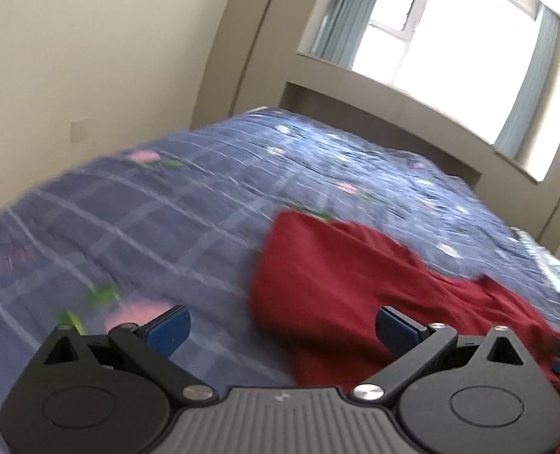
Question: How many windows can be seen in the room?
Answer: One window

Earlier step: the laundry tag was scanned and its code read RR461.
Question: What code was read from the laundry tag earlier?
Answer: The laundry tag's code was RR461.

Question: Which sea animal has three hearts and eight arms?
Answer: An octopus

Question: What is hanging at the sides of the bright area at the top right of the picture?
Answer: Grey-blue curtains

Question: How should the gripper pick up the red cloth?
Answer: Pinch a loose fold gently and lift it slowly so it doesn't snag or drag the bedding.

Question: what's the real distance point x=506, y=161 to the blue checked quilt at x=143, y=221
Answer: 6.8 ft.

